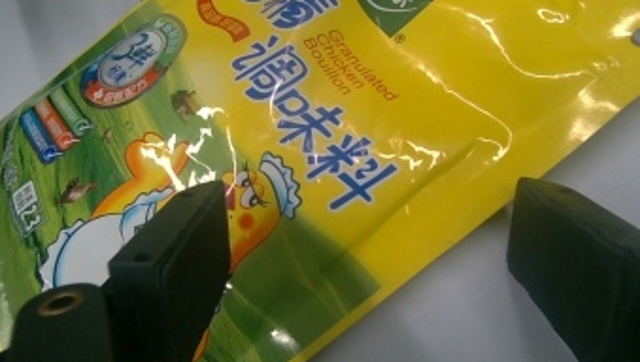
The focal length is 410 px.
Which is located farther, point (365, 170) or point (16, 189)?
point (16, 189)

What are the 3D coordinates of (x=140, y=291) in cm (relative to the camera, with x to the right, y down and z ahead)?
(-2.7, 1.7, 6.3)

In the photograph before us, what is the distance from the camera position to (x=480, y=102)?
109 millimetres

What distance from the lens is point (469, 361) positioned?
0.310 ft

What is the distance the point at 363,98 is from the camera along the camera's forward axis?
0.383 feet

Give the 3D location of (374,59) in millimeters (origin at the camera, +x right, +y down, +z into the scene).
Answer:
(16, -36, 121)

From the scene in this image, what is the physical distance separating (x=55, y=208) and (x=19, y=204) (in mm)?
15

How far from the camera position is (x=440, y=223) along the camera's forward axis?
0.334 ft

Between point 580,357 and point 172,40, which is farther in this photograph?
point 172,40

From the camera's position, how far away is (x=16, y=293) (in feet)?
0.405

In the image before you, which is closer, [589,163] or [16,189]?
[589,163]

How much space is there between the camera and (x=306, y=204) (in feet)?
0.355

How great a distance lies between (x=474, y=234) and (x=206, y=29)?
0.107m

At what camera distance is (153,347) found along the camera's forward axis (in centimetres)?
6.5

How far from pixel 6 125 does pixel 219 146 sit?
0.101 m

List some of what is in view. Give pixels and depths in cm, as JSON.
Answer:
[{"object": "pouch", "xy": [312, 119], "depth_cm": 11.6}]

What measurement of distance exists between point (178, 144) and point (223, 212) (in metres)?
0.041

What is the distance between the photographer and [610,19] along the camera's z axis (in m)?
0.105
